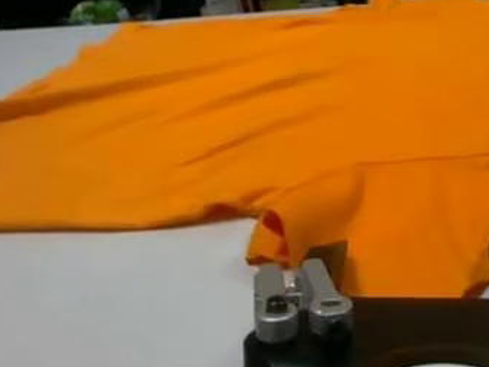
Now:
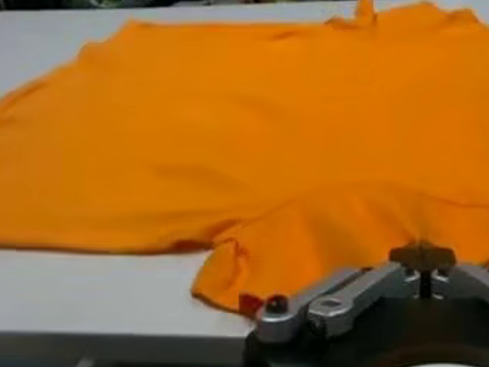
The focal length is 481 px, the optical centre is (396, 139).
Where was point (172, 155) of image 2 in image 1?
[167, 194]
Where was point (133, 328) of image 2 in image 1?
out of view
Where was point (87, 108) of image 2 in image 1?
[63, 137]
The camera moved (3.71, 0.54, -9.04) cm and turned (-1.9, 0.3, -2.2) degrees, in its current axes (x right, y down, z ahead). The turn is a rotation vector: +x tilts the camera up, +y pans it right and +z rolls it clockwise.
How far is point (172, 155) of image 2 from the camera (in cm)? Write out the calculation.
Same point in image 1: (167, 194)
Lens distortion: small
With the camera's turn undone = (167, 194) rotated by (1.9, -0.3, 2.2) degrees = (163, 169)
Disparity in y = 169 - 155 = 14 px
Pixels from centre = 169 - 139 = 30 px
Depth = (focal length · move down - pixels from centre · move ahead) / disparity = (481 · 0.54 - 30 · (-9.04)) / 14 = (259.74 - (-271.2)) / 14 = 530.94 / 14 = 37.9 cm
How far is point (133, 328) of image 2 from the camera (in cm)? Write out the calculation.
Same point in image 1: out of view, so can't triangulate
Estimated depth ≈ 24.3 cm
